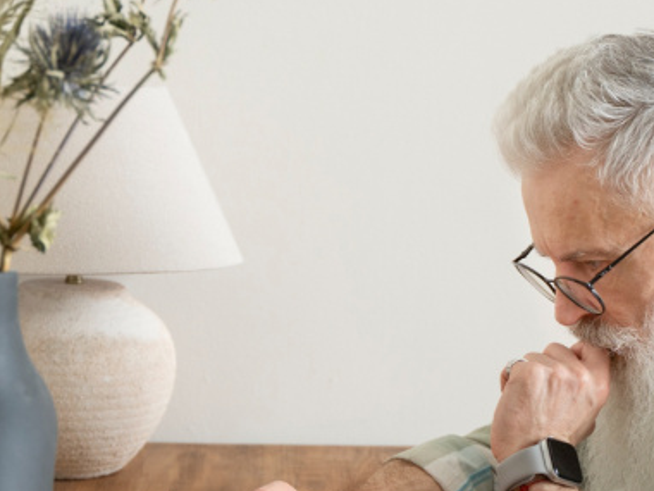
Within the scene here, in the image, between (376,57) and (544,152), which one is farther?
(376,57)

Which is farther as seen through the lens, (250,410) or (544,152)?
(250,410)

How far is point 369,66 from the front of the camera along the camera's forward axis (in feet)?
6.63

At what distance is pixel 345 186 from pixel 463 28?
13.2 inches

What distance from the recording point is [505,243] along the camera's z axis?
81.1 inches

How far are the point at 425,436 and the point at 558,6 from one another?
78 cm

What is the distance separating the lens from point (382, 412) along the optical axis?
2087 millimetres

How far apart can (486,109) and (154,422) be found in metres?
0.78

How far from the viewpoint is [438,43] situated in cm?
203

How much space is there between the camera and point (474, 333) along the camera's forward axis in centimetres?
208

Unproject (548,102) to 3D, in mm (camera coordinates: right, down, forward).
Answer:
(254, -165, 1368)

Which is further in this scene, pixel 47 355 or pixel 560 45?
pixel 560 45

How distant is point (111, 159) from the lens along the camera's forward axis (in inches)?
62.8

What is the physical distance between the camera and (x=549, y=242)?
55.0 inches

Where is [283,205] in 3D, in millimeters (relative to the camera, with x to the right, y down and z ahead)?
(-73, -66, 2034)

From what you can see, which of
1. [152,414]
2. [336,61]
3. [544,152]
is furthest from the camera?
[336,61]

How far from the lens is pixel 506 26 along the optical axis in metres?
2.03

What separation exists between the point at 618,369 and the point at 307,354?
0.73 meters

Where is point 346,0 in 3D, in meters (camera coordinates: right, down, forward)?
(0.03, -0.40, 2.00)

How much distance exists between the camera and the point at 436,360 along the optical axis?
2.08m

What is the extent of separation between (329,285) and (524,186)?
2.20ft

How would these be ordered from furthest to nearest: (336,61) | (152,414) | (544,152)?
(336,61), (152,414), (544,152)

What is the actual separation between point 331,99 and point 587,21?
18.1 inches
